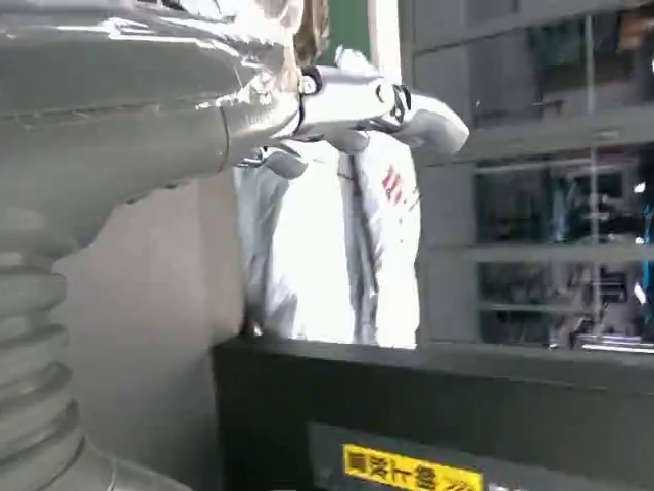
Input: ok so pixel <487, 372> and pixel <281, 447>, which one is further away from the camera in this shot
Output: Pixel <281, 447>
Input: Distance of pixel <502, 383> from camera < 10 centimetres?
Output: No
Input: Depth to pixel <401, 472>, please.
Output: 26.7 centimetres
